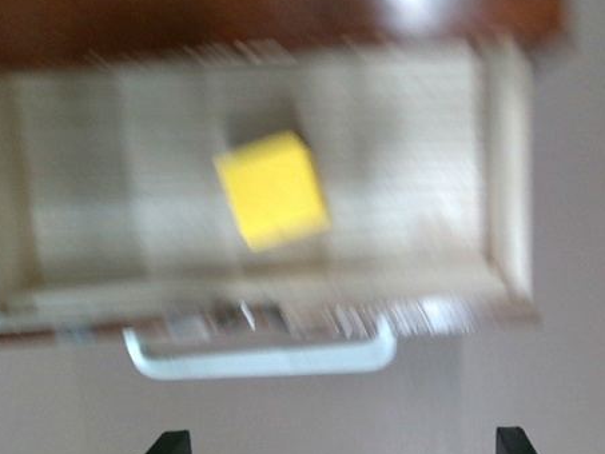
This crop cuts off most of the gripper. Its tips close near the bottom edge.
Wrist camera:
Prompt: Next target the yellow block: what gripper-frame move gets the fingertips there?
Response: left: 4.7cm, then up: 8.3cm, then forward: 12.7cm

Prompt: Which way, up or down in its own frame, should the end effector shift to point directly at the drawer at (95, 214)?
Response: up

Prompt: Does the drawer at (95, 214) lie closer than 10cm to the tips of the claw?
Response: no

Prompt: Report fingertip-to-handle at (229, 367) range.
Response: 19.9cm

